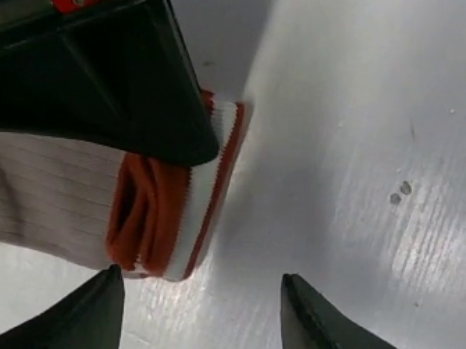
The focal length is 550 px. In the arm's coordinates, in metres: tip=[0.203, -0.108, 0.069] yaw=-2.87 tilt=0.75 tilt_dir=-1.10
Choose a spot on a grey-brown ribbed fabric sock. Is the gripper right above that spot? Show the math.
Grey-brown ribbed fabric sock: pixel (39, 193)
Going straight down, the gripper lands at: (237, 243)
Offset right in the picture ≈ -0.078 m
Offset up in the picture ≈ 0.018 m
Picture right, in the arm's axes = (cos(yaw), sin(yaw)) = (cos(-2.87), sin(-2.87)) = (-0.963, -0.268)
Picture up, in the arm's axes = (-sin(yaw), cos(yaw)) = (0.268, -0.963)
Move = offset right × picture right + offset up × picture up = -0.078 × (-0.963, -0.268) + 0.018 × (0.268, -0.963) = (0.080, 0.004) m
New position = tip + move = (0.203, -0.108) + (0.080, 0.004) = (0.283, -0.104) m
Length of the move = √(0.080² + 0.004²) = 0.080 m
Lined up (within 0.02 m)? 0.080 ≥ 0.02, so no
